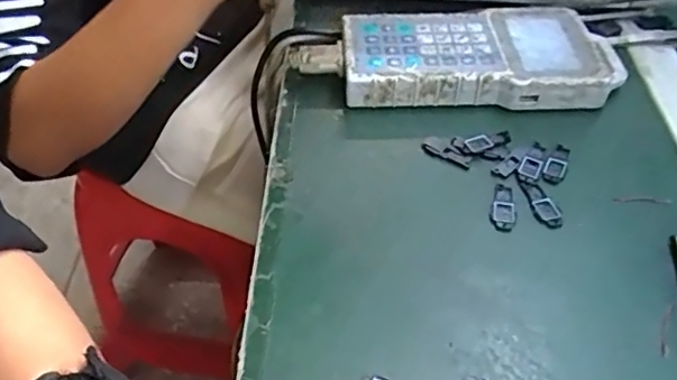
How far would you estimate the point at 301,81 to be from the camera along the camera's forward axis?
514mm

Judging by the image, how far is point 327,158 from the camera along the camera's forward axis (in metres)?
0.458

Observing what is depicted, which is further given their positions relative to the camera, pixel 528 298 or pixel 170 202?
pixel 170 202

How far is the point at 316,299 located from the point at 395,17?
263mm

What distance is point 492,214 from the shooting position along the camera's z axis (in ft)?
1.374

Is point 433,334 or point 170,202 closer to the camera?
point 433,334

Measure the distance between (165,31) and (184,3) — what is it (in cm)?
2.9

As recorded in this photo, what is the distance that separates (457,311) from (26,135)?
1.246ft

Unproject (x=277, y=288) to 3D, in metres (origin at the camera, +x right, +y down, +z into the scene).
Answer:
(-0.036, 0.059, 0.377)

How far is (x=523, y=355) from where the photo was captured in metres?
0.349

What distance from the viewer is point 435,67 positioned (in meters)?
0.489

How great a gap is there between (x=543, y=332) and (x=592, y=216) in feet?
0.335

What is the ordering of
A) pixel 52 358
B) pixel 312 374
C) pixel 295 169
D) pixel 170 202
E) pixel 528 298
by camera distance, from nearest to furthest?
1. pixel 52 358
2. pixel 312 374
3. pixel 528 298
4. pixel 295 169
5. pixel 170 202

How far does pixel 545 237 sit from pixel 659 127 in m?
0.154

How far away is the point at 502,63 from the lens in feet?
1.615

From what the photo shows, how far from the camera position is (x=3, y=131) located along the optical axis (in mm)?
529

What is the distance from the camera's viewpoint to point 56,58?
49.3 cm

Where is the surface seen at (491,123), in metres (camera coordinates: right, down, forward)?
(0.115, -0.050, 0.477)

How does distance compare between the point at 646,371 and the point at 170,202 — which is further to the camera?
the point at 170,202

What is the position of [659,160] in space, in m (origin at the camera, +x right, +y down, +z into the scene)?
(0.231, -0.021, 0.456)

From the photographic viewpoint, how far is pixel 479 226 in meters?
0.414

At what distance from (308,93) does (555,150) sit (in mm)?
194

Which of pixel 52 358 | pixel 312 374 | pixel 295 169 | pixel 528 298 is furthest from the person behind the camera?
pixel 295 169
